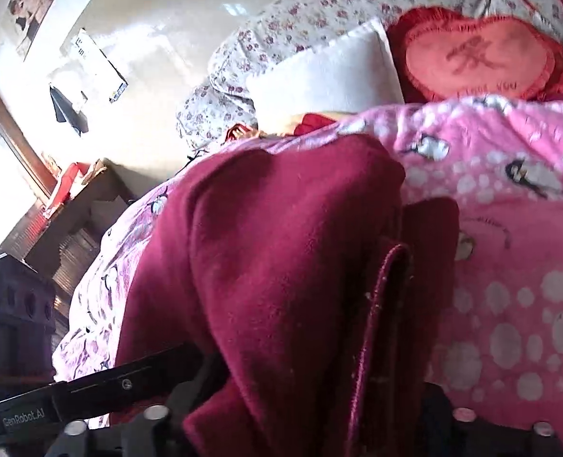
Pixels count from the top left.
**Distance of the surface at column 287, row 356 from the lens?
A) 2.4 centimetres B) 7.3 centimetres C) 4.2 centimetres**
B

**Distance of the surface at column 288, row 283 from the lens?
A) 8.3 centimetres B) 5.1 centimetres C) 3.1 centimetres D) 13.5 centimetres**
A

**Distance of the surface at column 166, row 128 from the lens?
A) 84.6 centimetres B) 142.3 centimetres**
B

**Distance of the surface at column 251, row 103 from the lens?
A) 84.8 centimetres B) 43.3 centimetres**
A

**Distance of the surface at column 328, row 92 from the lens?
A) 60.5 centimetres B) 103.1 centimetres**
A

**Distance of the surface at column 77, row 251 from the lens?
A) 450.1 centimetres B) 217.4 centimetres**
B

